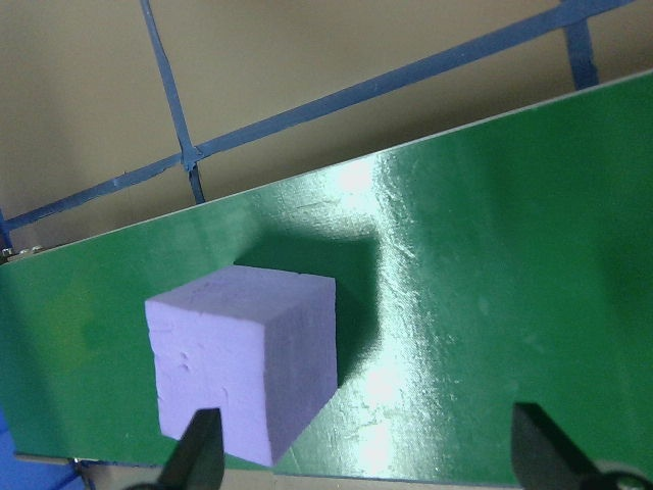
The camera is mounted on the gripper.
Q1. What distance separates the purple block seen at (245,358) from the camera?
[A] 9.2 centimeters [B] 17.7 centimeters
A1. [B]

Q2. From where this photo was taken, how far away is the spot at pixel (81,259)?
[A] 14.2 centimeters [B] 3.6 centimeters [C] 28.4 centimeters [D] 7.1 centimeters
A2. [C]

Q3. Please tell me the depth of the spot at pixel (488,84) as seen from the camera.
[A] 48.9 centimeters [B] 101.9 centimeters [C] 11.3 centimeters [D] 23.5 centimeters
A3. [D]

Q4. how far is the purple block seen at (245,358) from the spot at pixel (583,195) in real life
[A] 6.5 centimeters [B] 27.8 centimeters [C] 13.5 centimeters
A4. [C]

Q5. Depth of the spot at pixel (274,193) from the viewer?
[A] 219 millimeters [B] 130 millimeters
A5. [A]

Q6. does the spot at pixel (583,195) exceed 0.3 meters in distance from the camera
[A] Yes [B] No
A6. [B]

